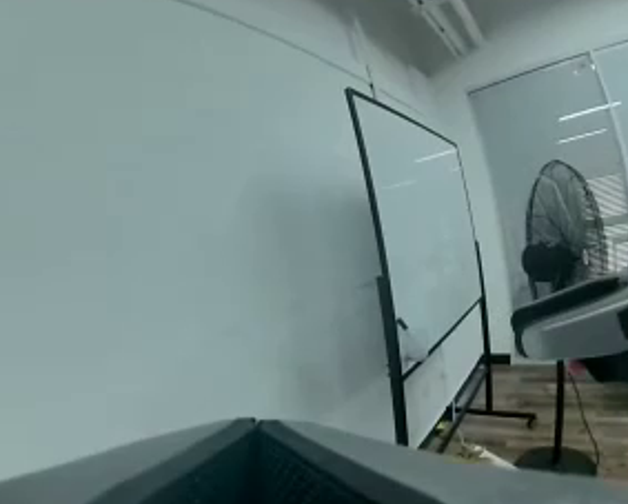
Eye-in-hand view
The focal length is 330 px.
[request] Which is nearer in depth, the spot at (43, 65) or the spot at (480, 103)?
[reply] spot at (43, 65)
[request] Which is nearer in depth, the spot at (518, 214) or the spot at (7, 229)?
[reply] spot at (7, 229)
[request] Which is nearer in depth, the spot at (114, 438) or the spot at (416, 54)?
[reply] spot at (114, 438)
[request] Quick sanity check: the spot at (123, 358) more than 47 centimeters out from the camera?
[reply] yes
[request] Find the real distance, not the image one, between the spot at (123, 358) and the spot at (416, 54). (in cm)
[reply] 330.0
